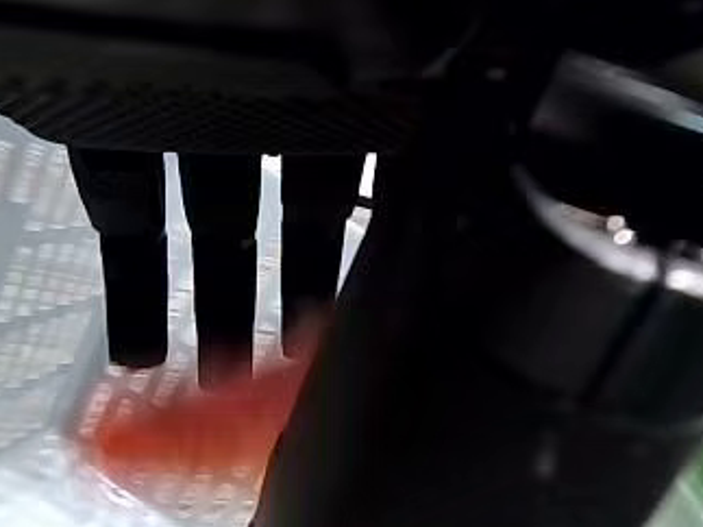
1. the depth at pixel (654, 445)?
The camera is 5.5 cm from pixel (654, 445).
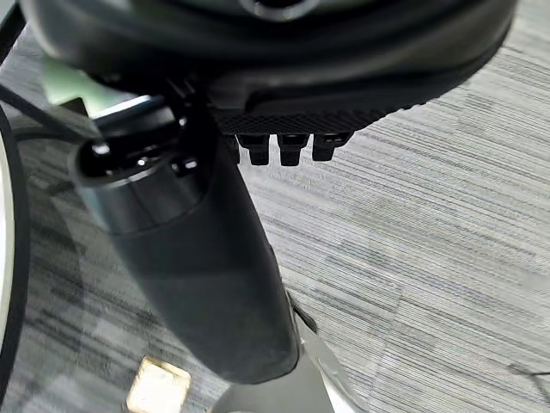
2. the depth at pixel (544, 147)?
The camera is 63.8 cm from pixel (544, 147).
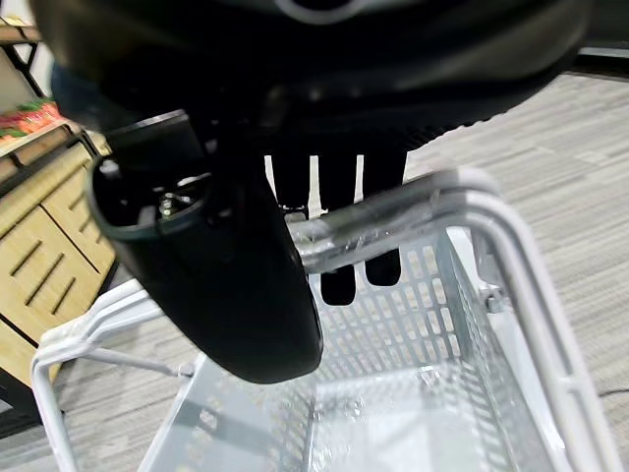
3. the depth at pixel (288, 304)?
The camera is 7.5 cm from pixel (288, 304).
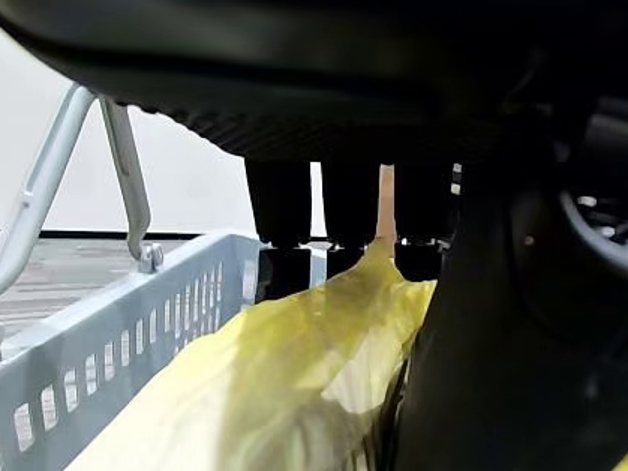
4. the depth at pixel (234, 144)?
The camera is 8.3 cm from pixel (234, 144).
